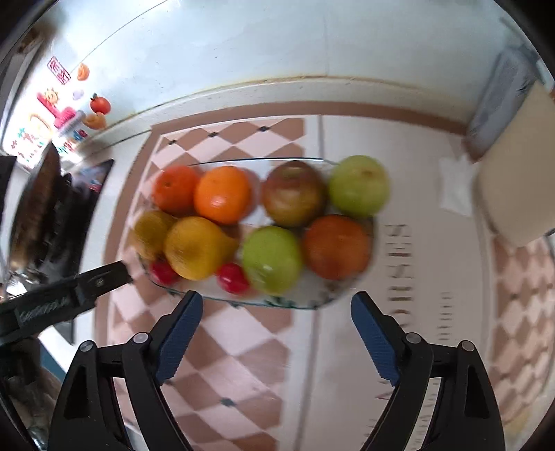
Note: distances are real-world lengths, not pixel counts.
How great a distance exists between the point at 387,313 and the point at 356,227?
0.335 ft

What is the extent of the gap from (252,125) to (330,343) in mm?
309

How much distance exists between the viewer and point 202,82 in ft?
0.888

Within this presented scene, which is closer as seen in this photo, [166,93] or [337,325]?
[337,325]

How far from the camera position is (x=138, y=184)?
30.3 centimetres

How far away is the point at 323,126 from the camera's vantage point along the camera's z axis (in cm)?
27.3

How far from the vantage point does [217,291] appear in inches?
7.83

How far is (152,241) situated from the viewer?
19.3 centimetres

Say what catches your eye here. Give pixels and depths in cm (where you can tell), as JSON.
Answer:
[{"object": "checkered cloth", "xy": [222, 350], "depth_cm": 20.1}, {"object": "fruit", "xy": [222, 194], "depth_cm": 19.6}, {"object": "cutting board", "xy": [517, 173]}, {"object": "glass plate", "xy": [314, 303]}]

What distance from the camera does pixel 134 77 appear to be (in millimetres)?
233

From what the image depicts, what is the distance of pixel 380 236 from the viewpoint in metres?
0.213

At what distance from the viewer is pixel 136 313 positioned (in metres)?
0.230

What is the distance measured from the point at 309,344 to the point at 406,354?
0.476 ft

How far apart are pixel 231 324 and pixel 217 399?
9.6 cm

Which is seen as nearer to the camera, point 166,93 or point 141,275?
point 141,275

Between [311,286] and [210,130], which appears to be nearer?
[311,286]

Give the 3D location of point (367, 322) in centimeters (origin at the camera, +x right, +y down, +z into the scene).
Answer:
(4.3, 4.1, 8.9)

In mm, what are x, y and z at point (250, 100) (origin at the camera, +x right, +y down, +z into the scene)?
(-42, -222, 299)
